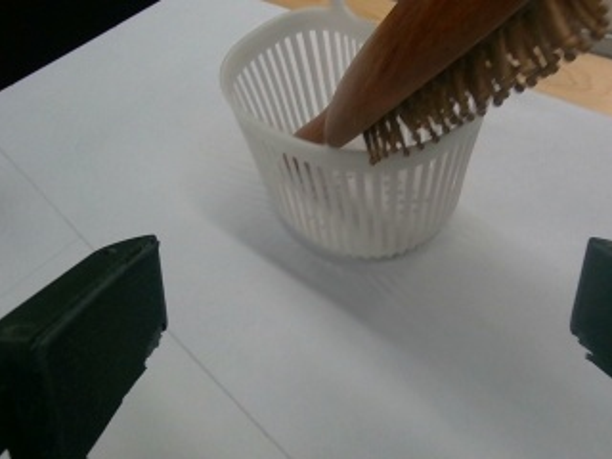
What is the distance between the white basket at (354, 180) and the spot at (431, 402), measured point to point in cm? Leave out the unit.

11.2

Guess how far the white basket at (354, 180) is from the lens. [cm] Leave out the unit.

18.6

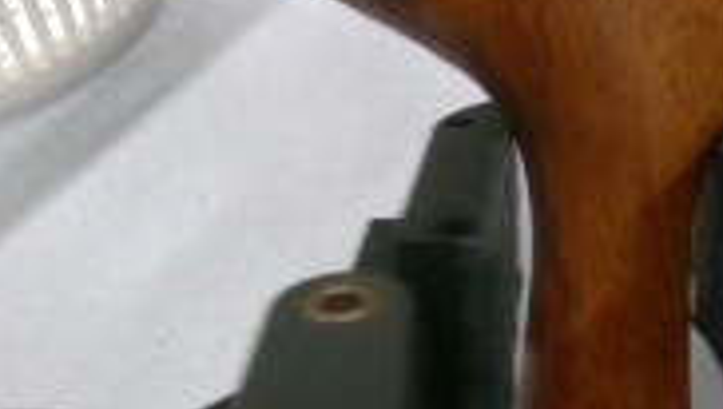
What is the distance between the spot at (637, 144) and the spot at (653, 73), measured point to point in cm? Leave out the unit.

0.8

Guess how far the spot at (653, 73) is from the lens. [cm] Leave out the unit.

9.4

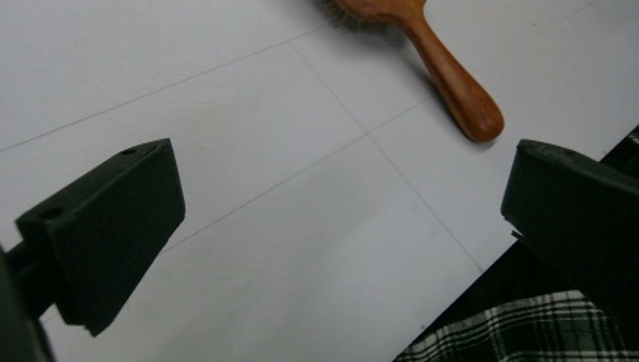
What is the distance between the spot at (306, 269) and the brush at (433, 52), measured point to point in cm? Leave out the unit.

16.9

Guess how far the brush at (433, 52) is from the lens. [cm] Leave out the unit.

22.6

